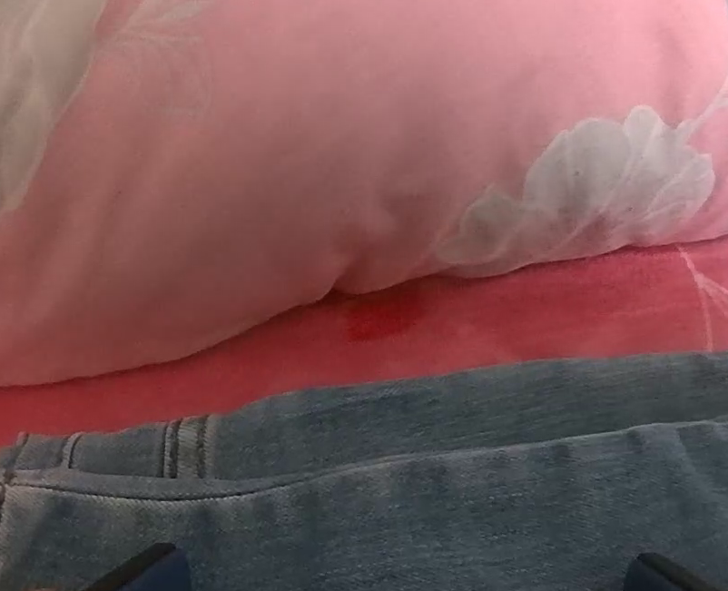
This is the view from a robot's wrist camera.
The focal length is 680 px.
<question>Quick one: depth of the spot at pixel [109, 164]? Measure in millimeters. Answer in JSON.</question>
<answer>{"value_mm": 185}</answer>
<question>In this picture, how far from the camera is the spot at pixel [583, 364]? Measure in millimeters. Answer in JSON.</question>
<answer>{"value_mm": 188}</answer>
<question>Report the depth value at the spot at pixel [68, 181]. Measure in millimeters. Answer in JSON.</question>
<answer>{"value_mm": 185}</answer>
<question>How far does the camera sit from the spot at pixel [481, 113]? Measure in millimeters. Answer in JSON.</question>
<answer>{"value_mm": 201}</answer>
